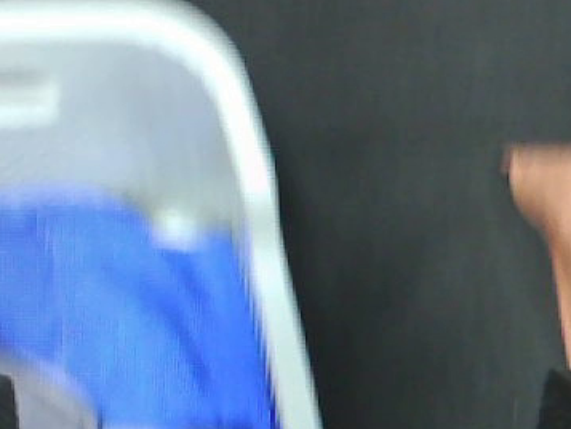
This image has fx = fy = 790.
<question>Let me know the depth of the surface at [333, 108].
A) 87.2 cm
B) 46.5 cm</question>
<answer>B)</answer>
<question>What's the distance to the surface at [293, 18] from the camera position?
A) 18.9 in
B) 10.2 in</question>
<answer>A)</answer>
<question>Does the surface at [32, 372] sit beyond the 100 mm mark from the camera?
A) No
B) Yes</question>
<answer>B)</answer>
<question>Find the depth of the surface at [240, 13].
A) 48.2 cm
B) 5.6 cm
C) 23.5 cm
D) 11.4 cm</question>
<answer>A)</answer>
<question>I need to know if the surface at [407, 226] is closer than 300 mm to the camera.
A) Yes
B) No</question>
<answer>B)</answer>
